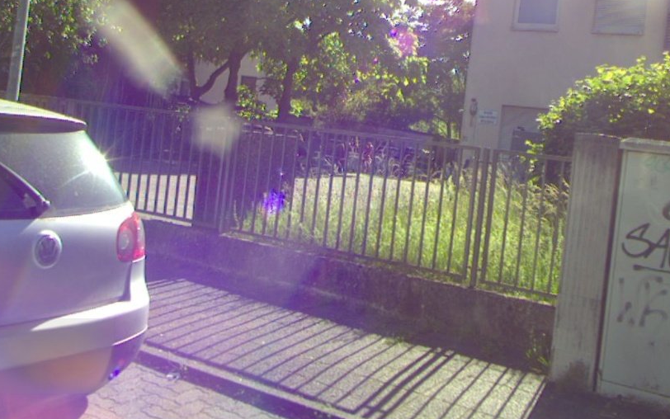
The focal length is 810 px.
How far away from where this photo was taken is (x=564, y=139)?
10339 mm

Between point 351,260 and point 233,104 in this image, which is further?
point 233,104

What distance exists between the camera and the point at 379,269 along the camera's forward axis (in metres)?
6.87

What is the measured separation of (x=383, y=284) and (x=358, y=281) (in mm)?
224

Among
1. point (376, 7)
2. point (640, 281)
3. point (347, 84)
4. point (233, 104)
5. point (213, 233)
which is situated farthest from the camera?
point (347, 84)

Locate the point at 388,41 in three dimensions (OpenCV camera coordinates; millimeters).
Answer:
(2271, -6946, 34517)

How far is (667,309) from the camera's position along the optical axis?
16.7ft

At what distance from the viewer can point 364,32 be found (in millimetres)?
29483

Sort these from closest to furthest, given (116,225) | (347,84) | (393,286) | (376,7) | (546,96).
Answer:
(116,225)
(393,286)
(546,96)
(376,7)
(347,84)

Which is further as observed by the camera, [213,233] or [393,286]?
[213,233]

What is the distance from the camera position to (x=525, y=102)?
75.5 ft

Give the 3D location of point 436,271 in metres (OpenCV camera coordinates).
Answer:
(0.80, 0.47, 6.61)

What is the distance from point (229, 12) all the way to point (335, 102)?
10.1 meters

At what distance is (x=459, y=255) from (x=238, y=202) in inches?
99.3

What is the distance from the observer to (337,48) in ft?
120

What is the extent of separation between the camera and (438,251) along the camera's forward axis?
6755mm

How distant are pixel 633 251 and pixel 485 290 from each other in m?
1.51

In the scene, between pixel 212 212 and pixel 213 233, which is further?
pixel 212 212

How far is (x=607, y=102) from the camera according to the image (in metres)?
10.1

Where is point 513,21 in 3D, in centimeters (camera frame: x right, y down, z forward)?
(514, -523, 2321)

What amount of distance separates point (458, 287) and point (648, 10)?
1761 centimetres

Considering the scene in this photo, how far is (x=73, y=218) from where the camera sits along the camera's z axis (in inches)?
132

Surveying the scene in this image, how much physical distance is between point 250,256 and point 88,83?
51.2 ft
